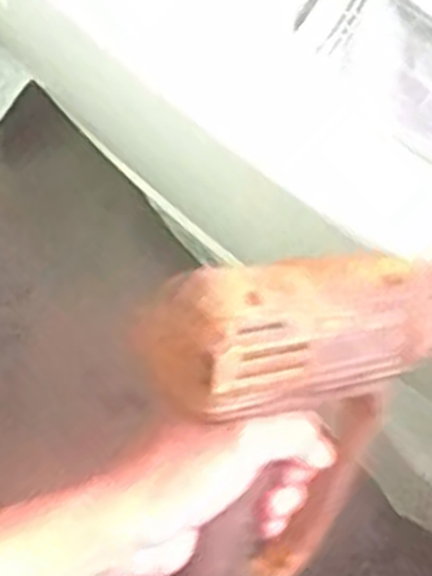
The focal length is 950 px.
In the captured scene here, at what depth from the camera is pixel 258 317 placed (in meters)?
0.439

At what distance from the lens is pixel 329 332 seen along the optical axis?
1.507 feet

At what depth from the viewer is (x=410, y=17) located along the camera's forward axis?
2.628 ft

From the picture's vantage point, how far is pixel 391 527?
1324mm

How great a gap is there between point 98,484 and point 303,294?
0.428ft

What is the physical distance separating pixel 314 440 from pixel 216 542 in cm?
7.3

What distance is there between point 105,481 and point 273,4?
21.67 inches

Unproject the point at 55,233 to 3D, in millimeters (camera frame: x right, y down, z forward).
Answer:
(-236, -81, 1450)

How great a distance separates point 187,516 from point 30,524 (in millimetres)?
72

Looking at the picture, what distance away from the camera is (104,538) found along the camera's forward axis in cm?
44.5

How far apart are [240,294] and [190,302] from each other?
0.079 feet

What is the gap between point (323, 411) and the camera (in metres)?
0.531

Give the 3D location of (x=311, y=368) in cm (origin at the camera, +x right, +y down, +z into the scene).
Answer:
(4.7, 4.0, 46.3)

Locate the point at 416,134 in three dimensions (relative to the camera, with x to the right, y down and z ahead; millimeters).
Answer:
(176, -135, 817)

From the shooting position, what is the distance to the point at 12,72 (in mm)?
1421

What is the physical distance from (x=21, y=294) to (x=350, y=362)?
1.042 metres

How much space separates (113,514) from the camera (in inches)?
17.54

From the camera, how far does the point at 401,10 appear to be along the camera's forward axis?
2.635ft
